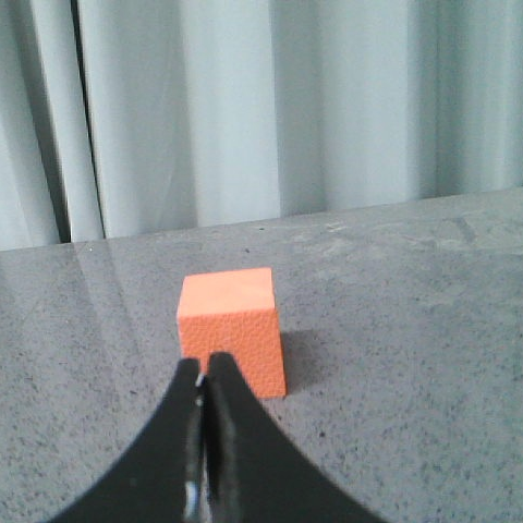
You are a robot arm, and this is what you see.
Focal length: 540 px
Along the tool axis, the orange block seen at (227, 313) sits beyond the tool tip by 0.177 m.
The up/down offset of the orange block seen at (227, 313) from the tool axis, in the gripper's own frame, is 0.072 m down.
